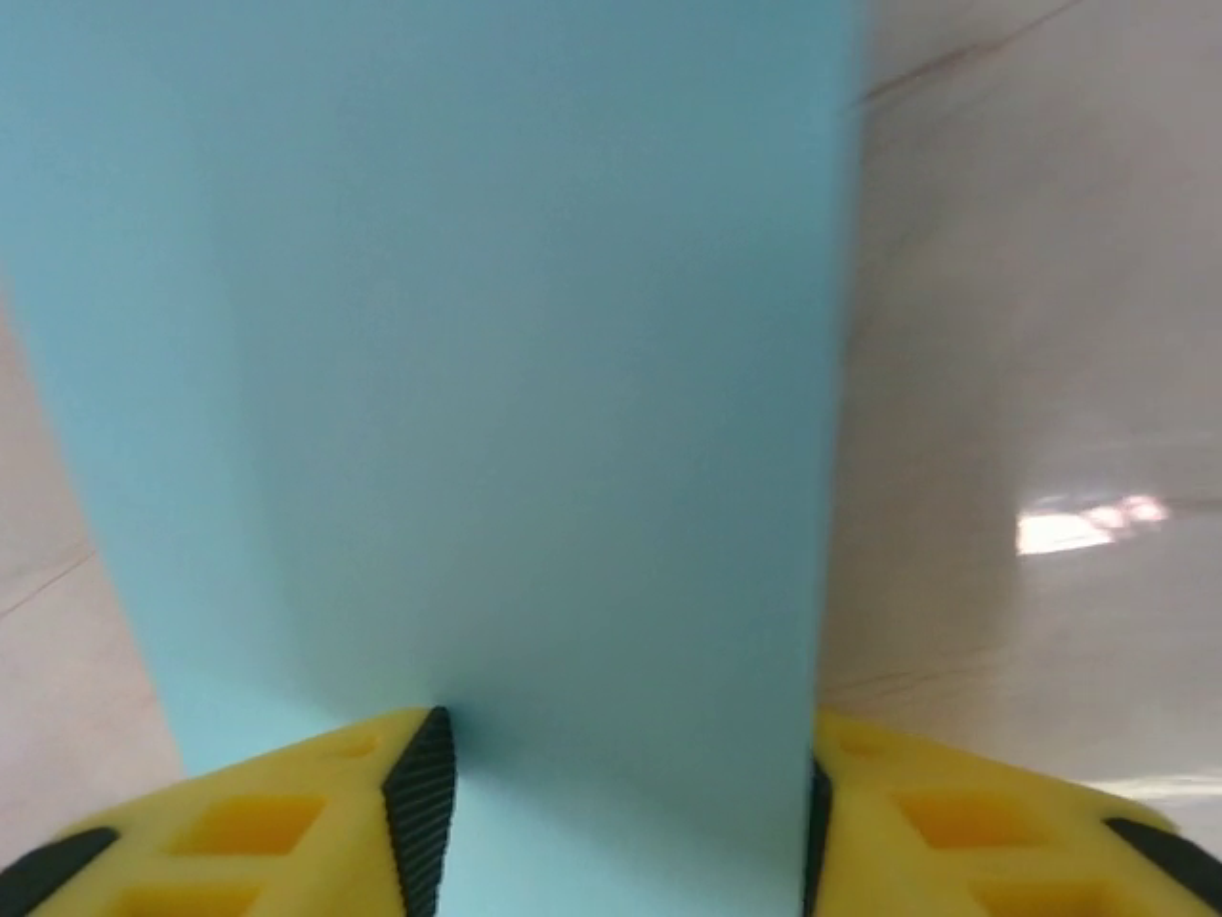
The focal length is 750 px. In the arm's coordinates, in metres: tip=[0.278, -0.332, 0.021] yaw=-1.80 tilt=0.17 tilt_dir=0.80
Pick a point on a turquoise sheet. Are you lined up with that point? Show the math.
Turquoise sheet: pixel (426, 310)
Going straight down, the gripper lands at: (606, 744)
Gap right in the image: about -0.017 m
Gap up in the image: about 0.054 m
Image right, in the arm's axes = (cos(yaw), sin(yaw)) = (cos(-1.80), sin(-1.80)) = (-0.227, -0.974)
Image up, in the arm's axes = (-sin(yaw), cos(yaw)) = (0.974, -0.227)
Move = gap right * image right + gap up * image up = -0.017 * (-0.227, -0.974) + 0.054 * (0.974, -0.227) = (0.056, 0.004) m
Target = tip + move = (0.278, -0.332) + (0.056, 0.004) = (0.334, -0.328) m
Length of the move = sqrt(0.056^2 + 0.004^2) = 0.056 m
Lined up (within 0.02 m)? 0.056 >= 0.02, so no
